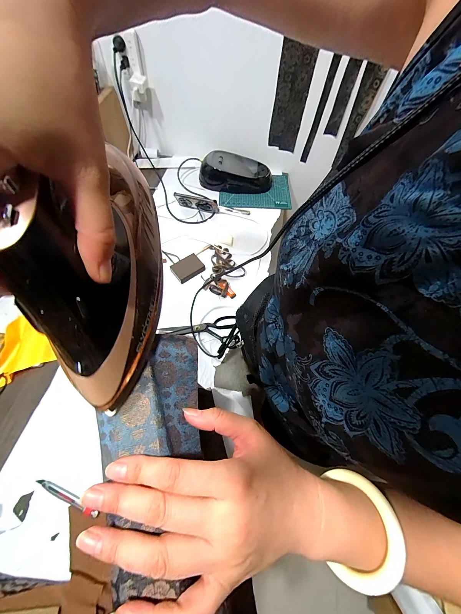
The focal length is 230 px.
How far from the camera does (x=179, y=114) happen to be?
1030mm

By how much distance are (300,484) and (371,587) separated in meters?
0.089

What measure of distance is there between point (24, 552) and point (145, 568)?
586 millimetres

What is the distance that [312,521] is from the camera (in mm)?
176

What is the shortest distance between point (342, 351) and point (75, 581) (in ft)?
2.142

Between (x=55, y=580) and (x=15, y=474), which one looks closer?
(x=55, y=580)

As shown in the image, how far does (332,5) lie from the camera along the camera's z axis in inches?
6.70

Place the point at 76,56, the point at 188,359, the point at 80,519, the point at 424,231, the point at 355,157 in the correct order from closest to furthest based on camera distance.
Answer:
the point at 76,56 < the point at 424,231 < the point at 355,157 < the point at 188,359 < the point at 80,519

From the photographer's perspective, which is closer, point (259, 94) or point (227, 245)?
point (227, 245)

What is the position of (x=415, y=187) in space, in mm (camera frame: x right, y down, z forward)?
(101, -65, 125)

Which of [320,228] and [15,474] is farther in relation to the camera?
[15,474]

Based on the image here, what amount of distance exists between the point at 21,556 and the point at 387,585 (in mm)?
655

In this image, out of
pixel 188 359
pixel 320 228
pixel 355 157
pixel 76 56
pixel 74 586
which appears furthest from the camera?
pixel 74 586

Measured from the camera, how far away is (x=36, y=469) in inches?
20.05

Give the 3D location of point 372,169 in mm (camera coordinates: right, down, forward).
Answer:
(102, -98, 163)

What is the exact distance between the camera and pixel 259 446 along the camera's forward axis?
0.188 meters

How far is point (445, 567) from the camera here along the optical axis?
188 millimetres

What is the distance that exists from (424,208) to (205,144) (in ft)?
4.770

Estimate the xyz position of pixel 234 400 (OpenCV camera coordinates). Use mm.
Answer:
(12, 247, 605)

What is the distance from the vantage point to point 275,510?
0.158 metres

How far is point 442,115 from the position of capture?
13.2 centimetres

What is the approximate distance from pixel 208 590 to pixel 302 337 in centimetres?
18.3

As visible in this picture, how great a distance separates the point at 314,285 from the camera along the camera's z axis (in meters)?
0.201
